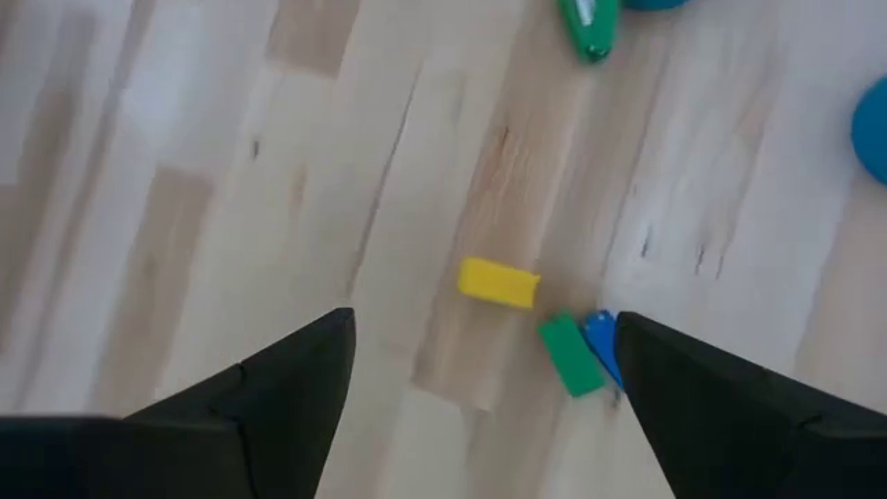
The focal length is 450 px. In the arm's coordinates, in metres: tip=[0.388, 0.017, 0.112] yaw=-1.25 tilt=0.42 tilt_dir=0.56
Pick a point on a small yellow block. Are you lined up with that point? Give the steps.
Small yellow block: at (496, 283)
Spot straight below the gripper: (489, 300)
Gap right in the image ≈ 0.003 m
Gap up in the image ≈ 0.009 m
Image right, in the arm's axes = (cos(yaw), sin(yaw)) = (cos(-1.25), sin(-1.25)) = (0.315, -0.949)
Image up, in the arm's axes = (-sin(yaw), cos(yaw)) = (0.949, 0.315)
Move = gap right × image right + gap up × image up = 0.003 × (0.315, -0.949) + 0.009 × (0.949, 0.315) = (0.009, 0.000) m
Target = tip + move = (0.388, 0.017) + (0.009, 0.000) = (0.397, 0.017) m
Length of the move = √(0.009² + 0.000²) = 0.009 m
Lined up (within 0.02 m)? 0.009 < 0.02, so yes
